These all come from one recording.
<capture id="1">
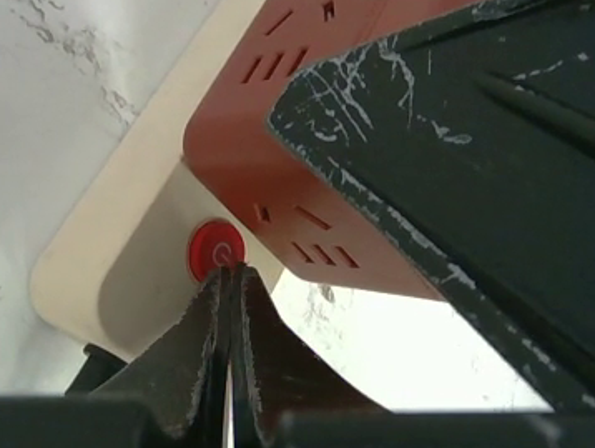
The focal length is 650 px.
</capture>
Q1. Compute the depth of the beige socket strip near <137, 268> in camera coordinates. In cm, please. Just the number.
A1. 13.5

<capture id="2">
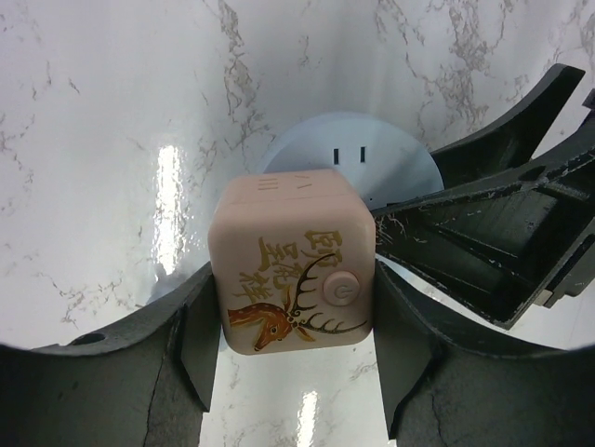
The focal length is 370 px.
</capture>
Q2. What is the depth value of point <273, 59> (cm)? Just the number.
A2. 22.7

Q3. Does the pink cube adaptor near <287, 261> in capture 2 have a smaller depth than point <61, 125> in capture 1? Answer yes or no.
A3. Yes

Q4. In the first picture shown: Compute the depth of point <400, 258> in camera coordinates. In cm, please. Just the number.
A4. 12.8

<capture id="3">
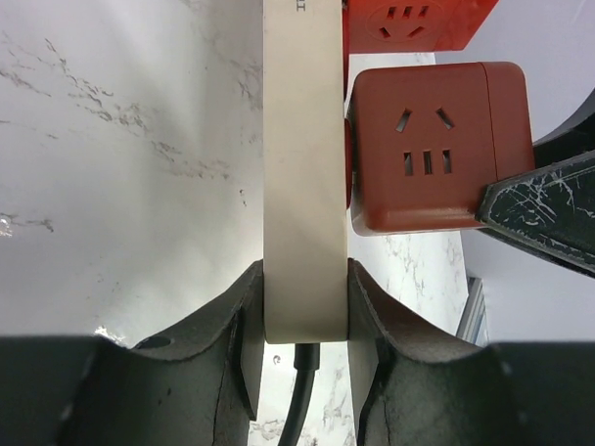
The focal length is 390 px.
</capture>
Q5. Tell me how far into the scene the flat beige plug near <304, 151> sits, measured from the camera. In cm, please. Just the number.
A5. 12.8

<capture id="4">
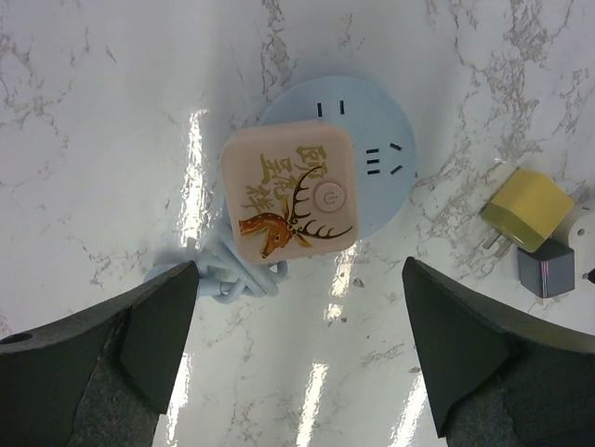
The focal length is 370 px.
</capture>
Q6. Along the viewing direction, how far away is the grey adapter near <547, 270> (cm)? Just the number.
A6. 26.1

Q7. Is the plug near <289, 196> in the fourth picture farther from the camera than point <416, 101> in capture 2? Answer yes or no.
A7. No

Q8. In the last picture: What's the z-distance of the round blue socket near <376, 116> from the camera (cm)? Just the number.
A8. 20.9

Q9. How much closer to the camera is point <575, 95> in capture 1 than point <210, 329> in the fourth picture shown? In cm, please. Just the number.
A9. 19.7

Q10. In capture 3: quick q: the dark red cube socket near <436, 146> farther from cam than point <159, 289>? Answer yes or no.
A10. No

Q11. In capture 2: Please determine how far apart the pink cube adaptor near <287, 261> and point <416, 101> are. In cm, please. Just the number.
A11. 18.5

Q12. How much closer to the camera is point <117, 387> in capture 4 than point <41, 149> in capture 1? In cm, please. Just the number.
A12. 6.2

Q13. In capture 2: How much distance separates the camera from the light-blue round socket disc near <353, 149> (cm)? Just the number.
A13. 16.8

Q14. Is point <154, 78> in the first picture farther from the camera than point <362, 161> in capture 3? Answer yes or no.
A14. Yes

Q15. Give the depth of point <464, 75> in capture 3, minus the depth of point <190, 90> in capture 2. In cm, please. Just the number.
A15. -9.5

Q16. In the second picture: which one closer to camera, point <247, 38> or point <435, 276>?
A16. point <435, 276>

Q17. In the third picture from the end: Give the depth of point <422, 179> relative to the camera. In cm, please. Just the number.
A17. 17.8

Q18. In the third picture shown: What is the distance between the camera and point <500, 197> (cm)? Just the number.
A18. 11.5

